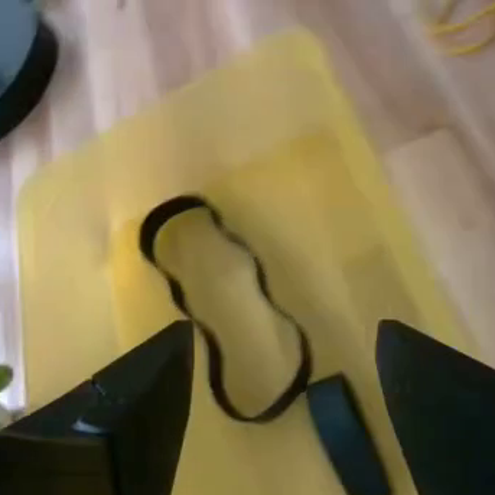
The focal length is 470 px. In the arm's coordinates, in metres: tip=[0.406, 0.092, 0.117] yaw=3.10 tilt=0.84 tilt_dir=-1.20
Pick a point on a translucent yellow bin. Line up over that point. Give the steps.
Translucent yellow bin: at (251, 142)
Going straight down, the gripper lands at: (388, 401)
Offset right in the image ≈ -0.058 m
Offset up in the image ≈ 0.149 m
Image right, in the arm's axes = (cos(yaw), sin(yaw)) = (cos(3.10), sin(3.10)) = (-0.999, 0.042)
Image up, in the arm's axes = (-sin(yaw), cos(yaw)) = (-0.042, -0.999)
Move = offset right · image right + offset up · image up = -0.058 · (-0.999, 0.042) + 0.149 · (-0.042, -0.999) = (0.052, -0.151) m
New position = tip + move = (0.406, 0.092) + (0.052, -0.151) = (0.458, -0.059) m
Length of the move = √(0.052² + (-0.151)²) = 0.160 m
Already lined up (within 0.02 m)? 0.160 ≥ 0.02, so no
